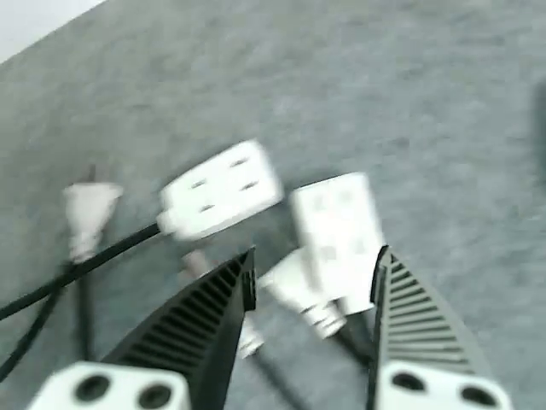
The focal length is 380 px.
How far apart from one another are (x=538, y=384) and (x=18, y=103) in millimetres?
294

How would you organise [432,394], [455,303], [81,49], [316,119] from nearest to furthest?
[432,394] → [455,303] → [316,119] → [81,49]

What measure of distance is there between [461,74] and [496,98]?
0.019 m

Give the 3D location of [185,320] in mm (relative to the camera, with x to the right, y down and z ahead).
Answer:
(-22, 28, 95)

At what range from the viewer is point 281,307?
0.180 metres

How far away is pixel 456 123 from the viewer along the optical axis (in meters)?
0.177

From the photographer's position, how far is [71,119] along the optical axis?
21.3 centimetres

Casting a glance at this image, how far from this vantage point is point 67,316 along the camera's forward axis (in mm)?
198

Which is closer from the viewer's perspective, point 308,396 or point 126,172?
point 308,396

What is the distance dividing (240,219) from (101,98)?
0.106 meters

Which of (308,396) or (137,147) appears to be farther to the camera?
(137,147)

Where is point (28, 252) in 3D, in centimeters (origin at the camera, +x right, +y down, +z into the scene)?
(-13.1, 2.5, 20.7)

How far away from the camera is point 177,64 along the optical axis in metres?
0.206

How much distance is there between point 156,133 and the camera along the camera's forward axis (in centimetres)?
20.3

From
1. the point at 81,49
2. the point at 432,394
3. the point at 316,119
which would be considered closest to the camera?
the point at 432,394

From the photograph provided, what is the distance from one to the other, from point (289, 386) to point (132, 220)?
11.1 centimetres

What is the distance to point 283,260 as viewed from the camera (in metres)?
0.182

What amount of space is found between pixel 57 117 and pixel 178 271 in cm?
11.2

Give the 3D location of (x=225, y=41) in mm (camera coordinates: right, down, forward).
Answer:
(-25, -86, 203)

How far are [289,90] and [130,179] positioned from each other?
94 millimetres

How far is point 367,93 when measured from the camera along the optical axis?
0.611ft

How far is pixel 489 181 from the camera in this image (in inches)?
6.76

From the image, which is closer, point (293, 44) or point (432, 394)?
point (432, 394)
